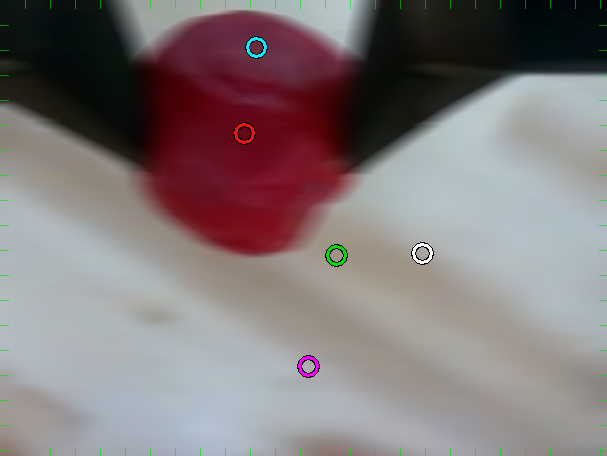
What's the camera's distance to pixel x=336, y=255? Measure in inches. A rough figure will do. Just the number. 8
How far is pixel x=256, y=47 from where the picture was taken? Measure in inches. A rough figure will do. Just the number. 3
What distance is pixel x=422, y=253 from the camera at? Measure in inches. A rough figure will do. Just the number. 9
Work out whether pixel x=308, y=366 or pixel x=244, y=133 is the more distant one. pixel x=308, y=366
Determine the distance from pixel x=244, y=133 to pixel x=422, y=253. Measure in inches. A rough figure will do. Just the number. 6
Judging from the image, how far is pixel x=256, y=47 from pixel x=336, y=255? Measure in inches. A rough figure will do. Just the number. 6
